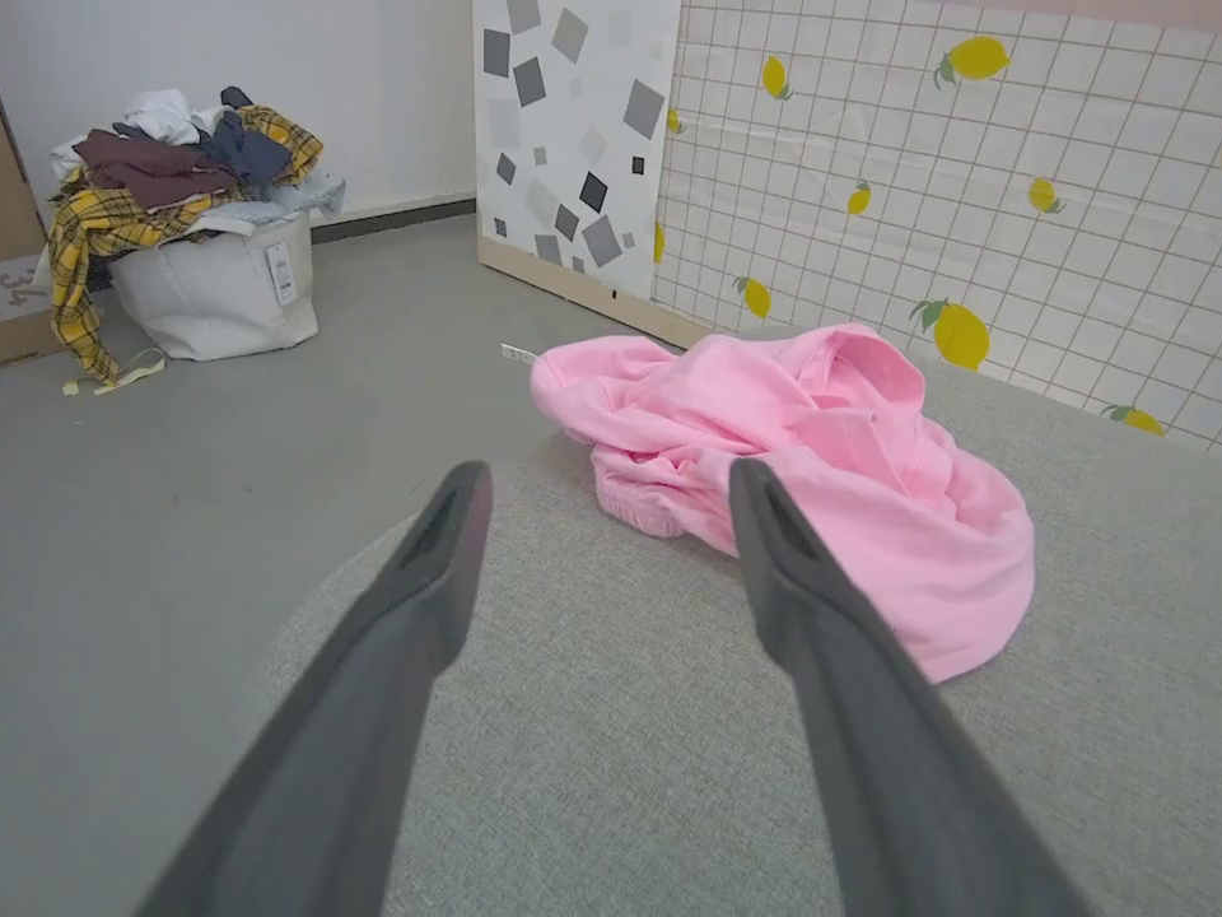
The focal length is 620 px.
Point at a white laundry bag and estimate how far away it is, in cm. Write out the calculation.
Location: (211, 287)
Edge pixels: (208, 239), (233, 357)
Apparent span = √((233 − 208)² + (357 − 239)²) = 121 px
True span ≈ 22.7 cm
Distance from the camera = focal length × true span / apparent span = 620 × 22.7 / 121 = 116.3 cm
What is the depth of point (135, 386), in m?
1.133
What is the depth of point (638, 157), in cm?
114.9
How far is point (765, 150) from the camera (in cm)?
99.3
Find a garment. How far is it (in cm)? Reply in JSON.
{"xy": [806, 447], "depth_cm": 27.9}
